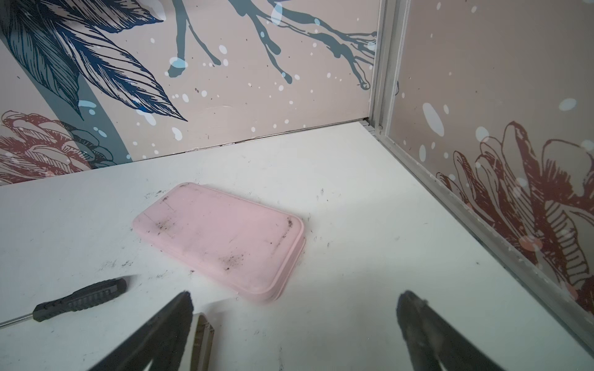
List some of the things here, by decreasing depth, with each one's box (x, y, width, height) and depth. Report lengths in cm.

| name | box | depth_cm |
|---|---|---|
| pink plastic case | [133, 183, 172, 118] | 20.2 |
| black screwdriver | [0, 278, 127, 50] | 20.2 |

